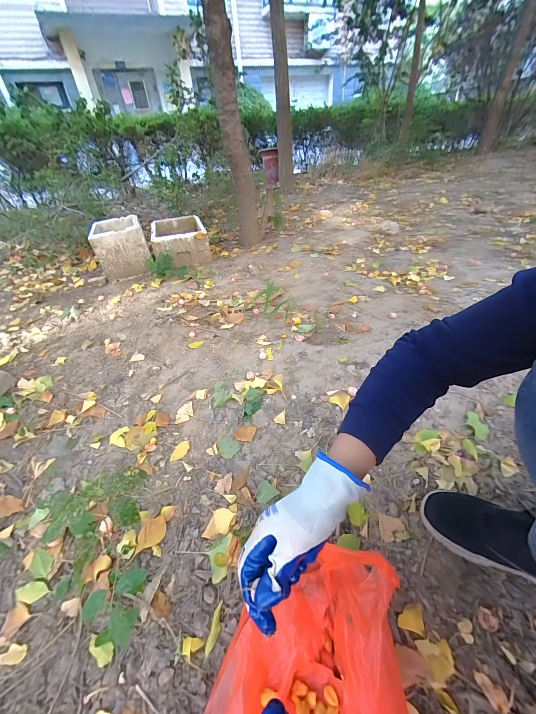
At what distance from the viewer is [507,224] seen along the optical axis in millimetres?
1895

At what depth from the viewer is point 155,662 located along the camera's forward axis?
387 millimetres

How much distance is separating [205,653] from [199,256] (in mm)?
1505

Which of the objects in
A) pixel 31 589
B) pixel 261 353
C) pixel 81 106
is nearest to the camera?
pixel 31 589

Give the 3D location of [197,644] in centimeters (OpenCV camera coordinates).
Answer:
(-9.6, 38.9, 39.7)

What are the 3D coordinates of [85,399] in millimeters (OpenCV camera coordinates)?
(-508, 118, 818)

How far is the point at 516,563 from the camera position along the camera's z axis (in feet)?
1.384

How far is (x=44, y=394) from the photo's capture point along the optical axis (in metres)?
0.842

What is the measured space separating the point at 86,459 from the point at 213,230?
73.18 inches

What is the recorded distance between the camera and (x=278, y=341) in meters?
0.977

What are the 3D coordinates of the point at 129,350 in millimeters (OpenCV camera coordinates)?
(-465, -23, 981)

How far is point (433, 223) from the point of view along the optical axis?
1990 millimetres

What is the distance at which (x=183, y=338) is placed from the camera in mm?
1007

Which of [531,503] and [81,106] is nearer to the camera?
[531,503]

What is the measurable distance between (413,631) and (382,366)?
37.9 cm

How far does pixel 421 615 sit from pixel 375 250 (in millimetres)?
1662

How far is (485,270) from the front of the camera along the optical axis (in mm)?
1359

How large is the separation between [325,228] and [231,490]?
1921mm

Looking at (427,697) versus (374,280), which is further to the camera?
(374,280)

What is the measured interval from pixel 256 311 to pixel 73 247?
1572 millimetres

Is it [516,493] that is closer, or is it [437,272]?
[516,493]

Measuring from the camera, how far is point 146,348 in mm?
979

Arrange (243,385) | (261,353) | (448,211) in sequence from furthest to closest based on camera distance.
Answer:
(448,211)
(261,353)
(243,385)
